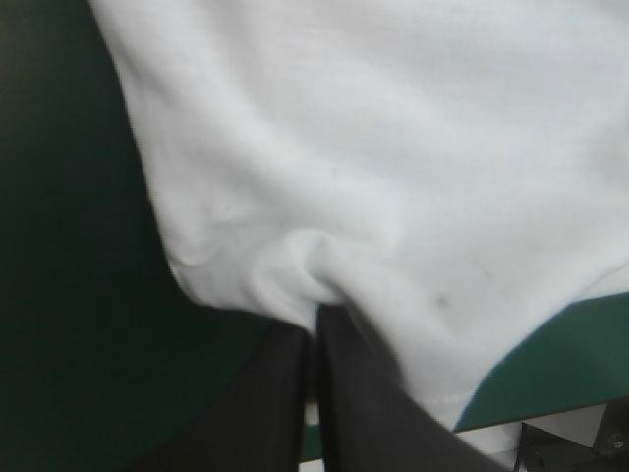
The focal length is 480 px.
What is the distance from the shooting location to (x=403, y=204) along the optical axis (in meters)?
0.122

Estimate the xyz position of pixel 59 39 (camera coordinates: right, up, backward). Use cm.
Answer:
(-4.8, 3.3, -9.5)

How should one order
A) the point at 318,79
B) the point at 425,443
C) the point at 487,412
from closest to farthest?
the point at 425,443 → the point at 318,79 → the point at 487,412

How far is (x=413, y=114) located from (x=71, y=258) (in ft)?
0.292

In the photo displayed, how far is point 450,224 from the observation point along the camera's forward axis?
0.126m

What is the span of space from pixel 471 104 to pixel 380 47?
0.091ft

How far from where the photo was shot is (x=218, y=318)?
0.136 m

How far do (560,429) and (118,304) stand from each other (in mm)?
345

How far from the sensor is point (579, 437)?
1.132ft

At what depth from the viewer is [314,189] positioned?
11.3 centimetres

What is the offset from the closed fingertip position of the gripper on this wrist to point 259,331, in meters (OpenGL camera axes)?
(-0.016, -0.004, -0.022)

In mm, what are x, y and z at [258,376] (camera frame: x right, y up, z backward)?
(-9, -28, -84)

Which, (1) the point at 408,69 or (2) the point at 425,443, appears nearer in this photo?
(2) the point at 425,443

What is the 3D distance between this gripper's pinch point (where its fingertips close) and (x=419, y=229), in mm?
38

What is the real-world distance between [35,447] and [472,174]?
15.1 cm

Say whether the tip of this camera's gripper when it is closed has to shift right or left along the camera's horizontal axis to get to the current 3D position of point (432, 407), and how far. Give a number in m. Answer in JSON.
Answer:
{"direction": "right", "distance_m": 0.031}

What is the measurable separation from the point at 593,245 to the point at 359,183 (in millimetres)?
67

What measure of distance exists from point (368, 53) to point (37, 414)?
136 millimetres

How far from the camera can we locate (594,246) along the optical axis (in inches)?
5.18

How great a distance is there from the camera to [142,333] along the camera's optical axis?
0.135m

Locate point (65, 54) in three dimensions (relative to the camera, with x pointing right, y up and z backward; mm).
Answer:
(-48, 31, -96)

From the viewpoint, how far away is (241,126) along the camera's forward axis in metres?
0.104

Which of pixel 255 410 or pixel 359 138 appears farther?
pixel 359 138

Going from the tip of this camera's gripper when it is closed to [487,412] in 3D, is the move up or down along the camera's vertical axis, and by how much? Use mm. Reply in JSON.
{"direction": "down", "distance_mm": 45}

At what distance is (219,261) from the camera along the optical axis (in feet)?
0.378

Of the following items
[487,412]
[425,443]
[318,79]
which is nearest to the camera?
[425,443]

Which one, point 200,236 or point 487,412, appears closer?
point 200,236
